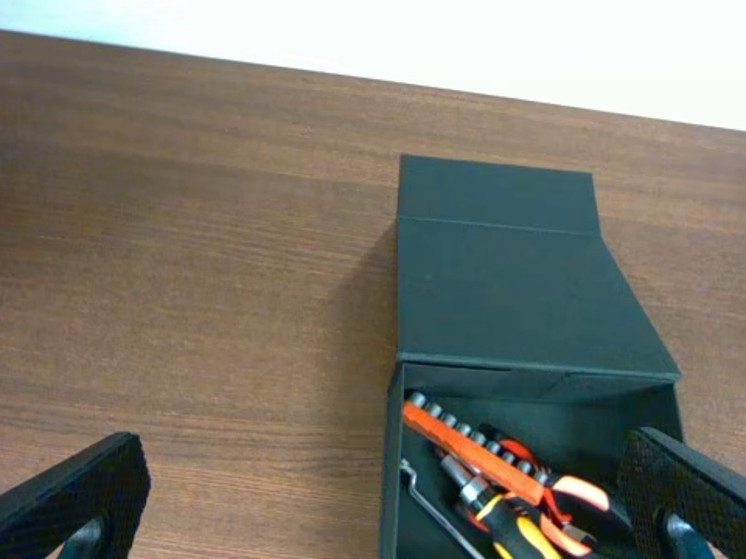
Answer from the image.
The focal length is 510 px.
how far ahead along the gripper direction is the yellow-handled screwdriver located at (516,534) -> 0.156 m
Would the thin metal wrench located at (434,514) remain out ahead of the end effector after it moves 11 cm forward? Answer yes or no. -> Yes
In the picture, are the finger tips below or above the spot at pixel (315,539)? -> Above
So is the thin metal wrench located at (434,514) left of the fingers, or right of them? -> Right
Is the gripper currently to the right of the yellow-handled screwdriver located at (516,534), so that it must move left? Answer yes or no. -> No
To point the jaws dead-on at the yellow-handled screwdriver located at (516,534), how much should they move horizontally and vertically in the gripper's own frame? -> 0.087 m to the right and 0.229 m down
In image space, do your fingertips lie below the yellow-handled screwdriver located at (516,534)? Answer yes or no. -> No
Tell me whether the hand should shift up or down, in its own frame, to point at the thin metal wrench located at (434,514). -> Down
